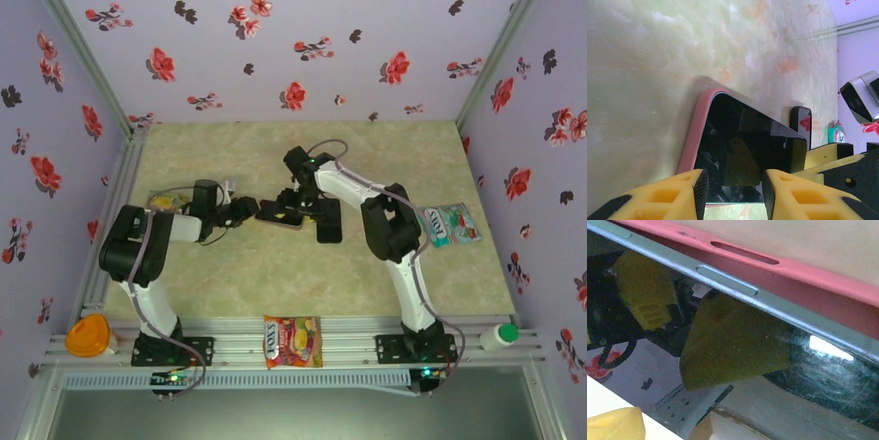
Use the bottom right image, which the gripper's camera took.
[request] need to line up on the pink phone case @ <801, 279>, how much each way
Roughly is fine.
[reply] That's 0.01m to the right and 0.04m up.
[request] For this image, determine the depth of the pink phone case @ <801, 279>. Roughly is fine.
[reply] It's roughly 0.08m from the lens.
